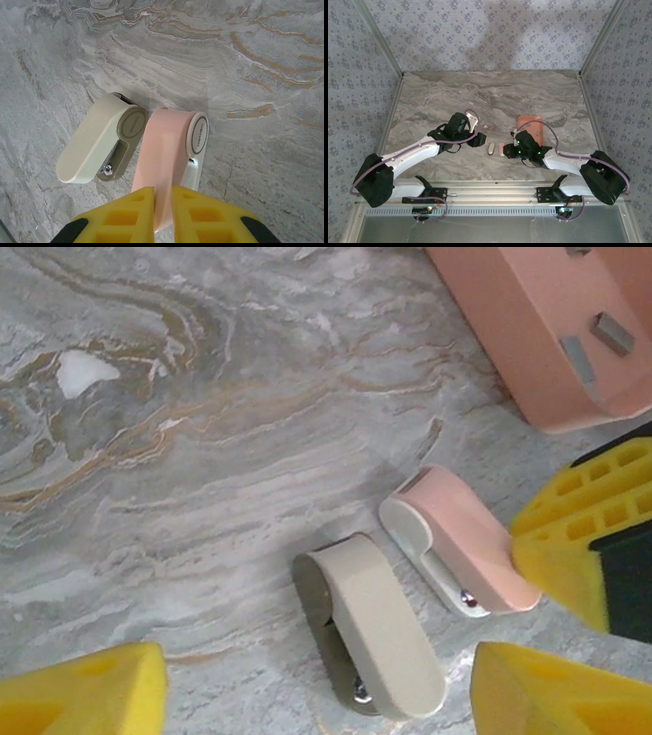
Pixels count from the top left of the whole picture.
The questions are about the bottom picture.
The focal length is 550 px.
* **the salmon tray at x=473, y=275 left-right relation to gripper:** Right.
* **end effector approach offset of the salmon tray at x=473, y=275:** 20.0 centimeters.
